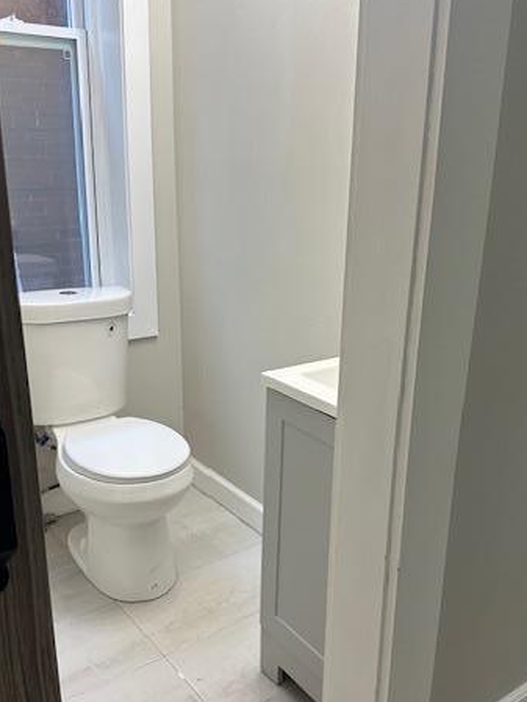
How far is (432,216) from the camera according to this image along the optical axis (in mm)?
879

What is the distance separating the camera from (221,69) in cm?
219

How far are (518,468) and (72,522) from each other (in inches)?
66.2

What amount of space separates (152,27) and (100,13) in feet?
0.55

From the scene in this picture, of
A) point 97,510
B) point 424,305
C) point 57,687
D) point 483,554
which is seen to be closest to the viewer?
point 57,687

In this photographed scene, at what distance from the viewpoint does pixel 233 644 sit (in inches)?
70.6

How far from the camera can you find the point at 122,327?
2280 mm

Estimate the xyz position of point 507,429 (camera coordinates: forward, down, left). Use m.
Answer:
(1.13, 0.13, -0.40)

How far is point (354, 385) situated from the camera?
102 cm

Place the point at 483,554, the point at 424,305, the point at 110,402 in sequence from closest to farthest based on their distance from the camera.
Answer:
1. the point at 424,305
2. the point at 483,554
3. the point at 110,402

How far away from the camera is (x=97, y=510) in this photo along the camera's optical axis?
1863 mm

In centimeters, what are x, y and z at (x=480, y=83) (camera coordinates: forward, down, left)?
(87, -33, -27)

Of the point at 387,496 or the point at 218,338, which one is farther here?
the point at 218,338

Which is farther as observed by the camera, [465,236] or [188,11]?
[188,11]

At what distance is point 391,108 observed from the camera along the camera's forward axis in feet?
2.93

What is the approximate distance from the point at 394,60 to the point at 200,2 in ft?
5.12

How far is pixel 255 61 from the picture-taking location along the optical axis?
2.06m

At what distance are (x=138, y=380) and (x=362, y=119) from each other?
5.90 feet

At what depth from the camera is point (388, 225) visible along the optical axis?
0.92 metres

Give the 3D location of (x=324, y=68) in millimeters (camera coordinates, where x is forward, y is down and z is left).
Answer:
(1899, -746, -162)

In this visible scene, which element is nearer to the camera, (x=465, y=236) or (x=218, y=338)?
(x=465, y=236)

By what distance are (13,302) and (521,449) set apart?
909mm

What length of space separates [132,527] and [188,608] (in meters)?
0.29
